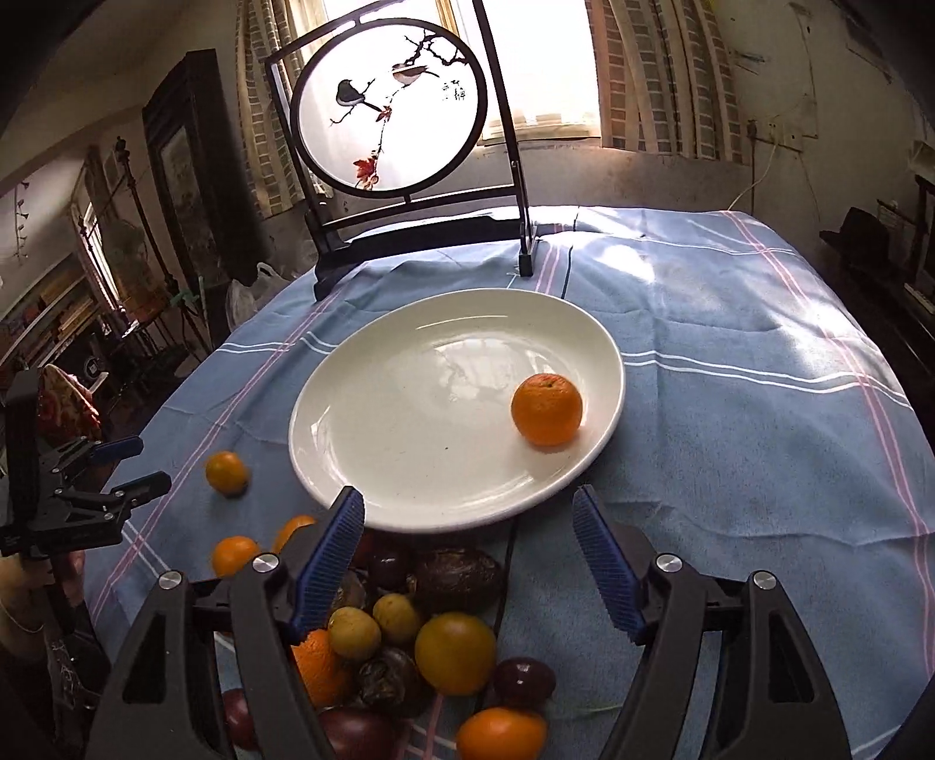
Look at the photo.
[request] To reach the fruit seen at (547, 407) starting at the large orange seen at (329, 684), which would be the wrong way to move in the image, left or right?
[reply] left
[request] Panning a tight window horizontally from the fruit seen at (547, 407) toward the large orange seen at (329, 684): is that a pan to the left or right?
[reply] left
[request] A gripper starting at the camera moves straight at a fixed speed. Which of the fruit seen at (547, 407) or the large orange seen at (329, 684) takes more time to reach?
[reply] the fruit
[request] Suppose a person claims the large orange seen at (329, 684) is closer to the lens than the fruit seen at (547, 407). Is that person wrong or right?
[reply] right
